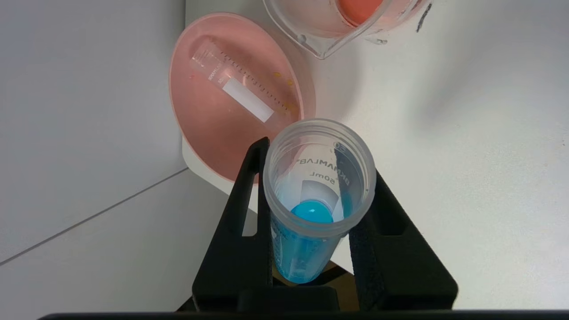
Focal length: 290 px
[request] Which one is farther, camera-wise: the empty graduated tube at (238,84) or point (81,237)? Reply in plain English.
[reply] Point (81,237) is the more distant one.
[request] which of point (247,43) and point (162,178) does the camera see from farther away
Reply in plain English.
[reply] Looks like point (162,178).
[request] what is distance of point (82,88) to the camera
Report lengths in m. Reply in plain English.
[reply] The camera is 0.271 m from point (82,88).
[request] How far away does point (26,43) sit from the point where this was shot? Report lengths in m. Reply in plain English.
[reply] The depth is 0.221 m.
[request] I'm wondering how far the empty graduated tube at (238,84) is from point (414,71). Report lengths in m. Reply in plain English.
[reply] Roughly 0.152 m in a straight line.
[request] Let me know the depth of point (460,128). Report lengths in m. Reply in plain English.
[reply] It's roughly 0.231 m from the lens.
[request] At what distance from the camera does point (414,71) appear? Report lengths in m. Reply in plain English.
[reply] 0.233 m from the camera.
